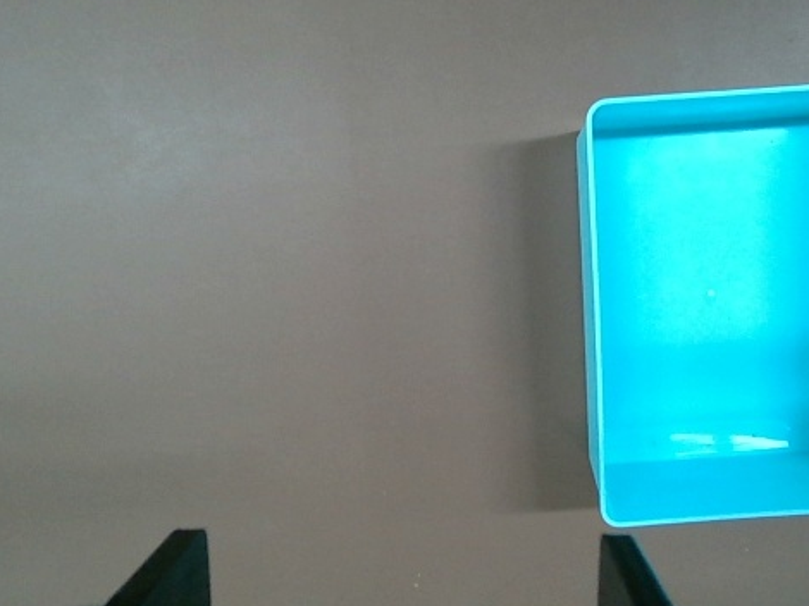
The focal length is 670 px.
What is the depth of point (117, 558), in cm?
63.0
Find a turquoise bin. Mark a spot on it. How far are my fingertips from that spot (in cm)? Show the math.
Where the fingertips would meet: pixel (411, 548), depth ~ 16.4 cm
Turquoise bin: pixel (754, 98), depth ~ 48.8 cm
Ahead = object depth - fingertip depth = 48.8 - 16.4 = 32.4 cm
Right of the fingertips ~ 23.2 cm
Down from the fingertips ~ -21.2 cm
Total distance = sqrt(ahead**2 + right**2 + down**2) = sqrt(32.4**2 + 23.2**2 + (-21.2)**2) = 45.1 cm
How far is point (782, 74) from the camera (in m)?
0.56
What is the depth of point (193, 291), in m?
0.59
